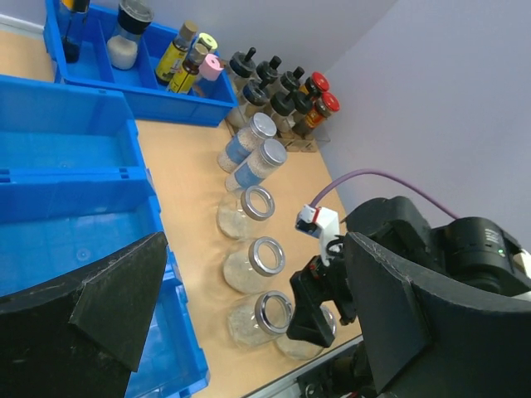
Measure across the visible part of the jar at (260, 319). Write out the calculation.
Real size: about 7.2 cm
Edges: (254, 295), (266, 341)
Apparent size = sqrt((266 - 254)^2 + (341 - 295)^2) = 48 px
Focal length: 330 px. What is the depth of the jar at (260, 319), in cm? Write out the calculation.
Distance = focal length * real size / apparent size = 330 * 7.2 / 48 = 49.5 cm
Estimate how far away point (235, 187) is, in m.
0.679
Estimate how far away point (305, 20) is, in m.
0.791
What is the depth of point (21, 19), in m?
0.582
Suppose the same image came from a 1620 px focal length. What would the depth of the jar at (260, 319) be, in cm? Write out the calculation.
Distance = focal length * real size / apparent size = 1620 * 7.2 / 48 = 243.0 cm
